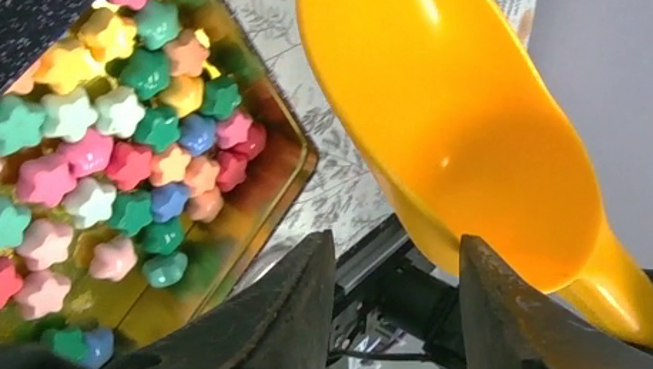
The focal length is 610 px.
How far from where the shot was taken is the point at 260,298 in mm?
101

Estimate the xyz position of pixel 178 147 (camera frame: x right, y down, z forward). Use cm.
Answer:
(-7.5, -1.9, 32.8)

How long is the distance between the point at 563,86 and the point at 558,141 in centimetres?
60.4

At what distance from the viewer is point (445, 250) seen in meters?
0.163

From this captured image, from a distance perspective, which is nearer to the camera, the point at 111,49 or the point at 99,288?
the point at 111,49

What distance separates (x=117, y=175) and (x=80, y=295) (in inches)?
2.76

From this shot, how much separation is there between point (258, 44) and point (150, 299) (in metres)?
0.158

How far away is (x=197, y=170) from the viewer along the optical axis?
0.339m

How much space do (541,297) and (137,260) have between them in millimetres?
285

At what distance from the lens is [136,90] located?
0.969ft

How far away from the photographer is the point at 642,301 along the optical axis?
19.9 cm

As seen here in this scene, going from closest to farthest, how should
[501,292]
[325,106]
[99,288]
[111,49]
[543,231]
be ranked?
1. [501,292]
2. [543,231]
3. [111,49]
4. [99,288]
5. [325,106]

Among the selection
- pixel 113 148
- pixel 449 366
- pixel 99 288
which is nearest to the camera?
pixel 113 148

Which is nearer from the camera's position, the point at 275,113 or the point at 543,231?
the point at 543,231

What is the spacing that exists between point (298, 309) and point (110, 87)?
0.732 ft

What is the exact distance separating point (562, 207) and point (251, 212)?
0.222 meters

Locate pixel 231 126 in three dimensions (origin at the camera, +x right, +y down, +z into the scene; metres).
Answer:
(-0.051, -0.032, 0.345)

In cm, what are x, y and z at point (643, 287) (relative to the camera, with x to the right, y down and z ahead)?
(11.0, 3.6, 20.0)

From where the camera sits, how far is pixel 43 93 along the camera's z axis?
0.265 m

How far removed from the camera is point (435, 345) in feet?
1.833

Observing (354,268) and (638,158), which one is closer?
(354,268)

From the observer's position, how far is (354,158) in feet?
1.634

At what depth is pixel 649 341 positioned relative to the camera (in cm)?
21.1
